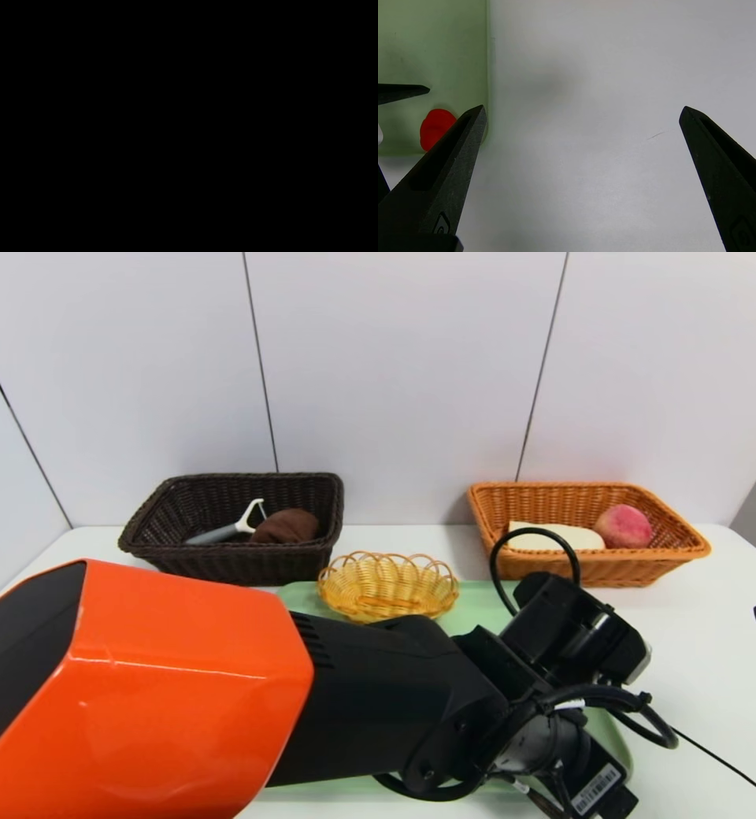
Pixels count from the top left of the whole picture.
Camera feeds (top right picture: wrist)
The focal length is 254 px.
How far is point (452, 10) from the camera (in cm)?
30.3
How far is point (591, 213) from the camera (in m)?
0.31
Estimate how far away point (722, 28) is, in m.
0.31
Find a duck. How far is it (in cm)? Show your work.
Pixel: (434, 127)
Edges: (420, 141), (447, 111)
Apparent size = sqrt((447 - 420)^2 + (141 - 111)^2) = 40 px
Real size: about 4.4 cm
Distance = focal length * real size / apparent size = 254 * 4.4 / 40 = 27.9 cm
